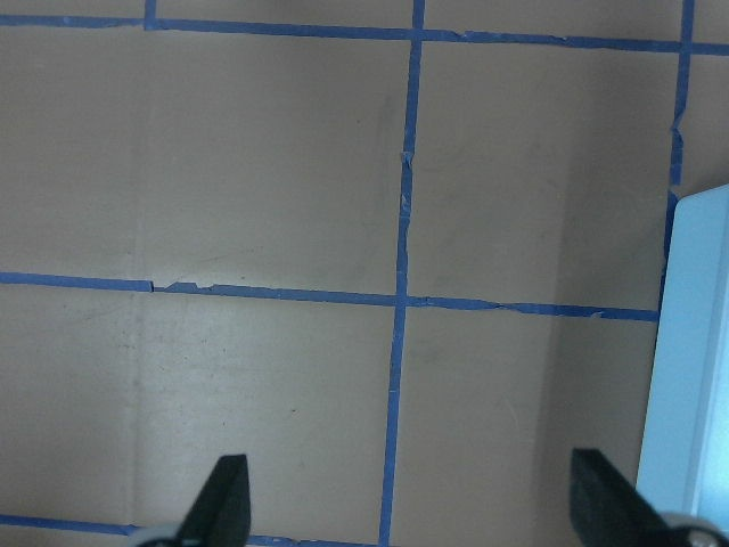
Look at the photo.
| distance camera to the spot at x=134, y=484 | 51.0 cm. |
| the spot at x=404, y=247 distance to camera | 48.5 cm. |
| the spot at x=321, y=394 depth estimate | 49.7 cm. |
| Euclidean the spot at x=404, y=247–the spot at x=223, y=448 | 25.6 cm. |
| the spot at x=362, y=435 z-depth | 49.8 cm. |
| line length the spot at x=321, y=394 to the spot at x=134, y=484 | 20.3 cm. |
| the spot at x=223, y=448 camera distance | 50.4 cm. |
